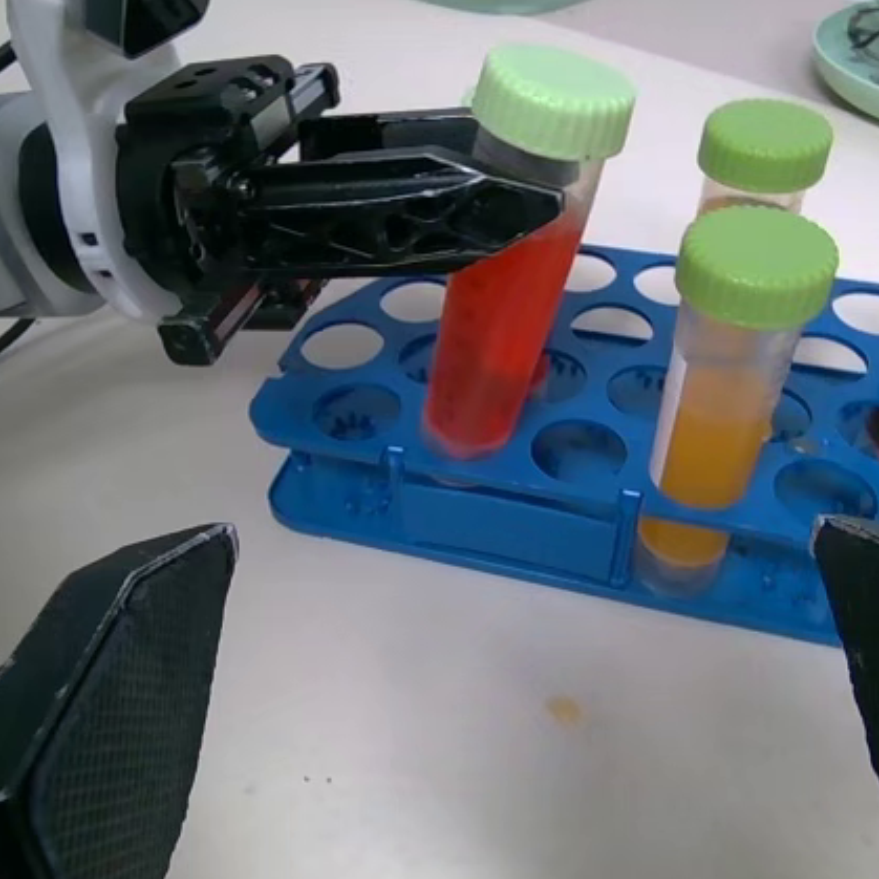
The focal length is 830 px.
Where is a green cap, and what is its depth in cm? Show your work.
Position in the image: (552, 101)
Edge pixels: (481, 79), (628, 128)
Size in the image = √((628 − 481)² + (128 − 79)²) = 155 px
Actual size ≈ 3.4 cm
Depth = focal length × actual size ÷ size in the image = 830 × 3.4 ÷ 155 = 18.2 cm
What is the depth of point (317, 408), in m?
0.258
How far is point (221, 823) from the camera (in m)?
0.209
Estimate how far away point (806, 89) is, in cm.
51.2
